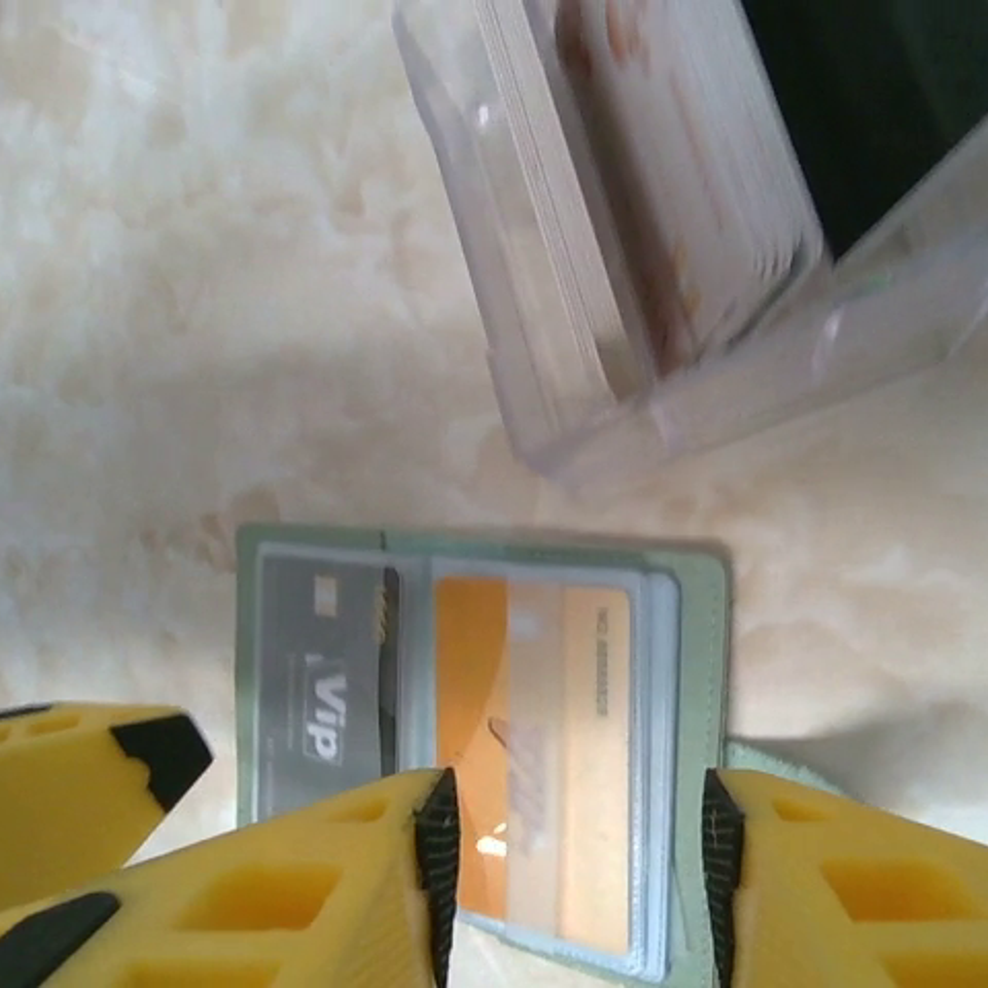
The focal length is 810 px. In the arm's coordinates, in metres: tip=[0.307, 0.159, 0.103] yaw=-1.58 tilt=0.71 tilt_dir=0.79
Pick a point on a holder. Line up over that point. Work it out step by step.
Holder: pixel (700, 620)
Going straight down, the gripper lands at: (805, 675)
Error right in the image: about -0.022 m
Error up in the image: about 0.012 m
Image right, in the arm's axes = (cos(yaw), sin(yaw)) = (cos(-1.58), sin(-1.58)) = (-0.009, -1.000)
Image up, in the arm's axes = (-sin(yaw), cos(yaw)) = (1.000, -0.009)
Move = error right * image right + error up * image up = -0.022 * (-0.009, -1.000) + 0.012 * (1.000, -0.009) = (0.012, 0.022) m
New position = tip + move = (0.307, 0.159) + (0.012, 0.022) = (0.319, 0.181) m
Distance to move = sqrt(0.012^2 + 0.022^2) = 0.025 m
Lined up before the move (within 0.02 m)? 0.025 >= 0.02, so no
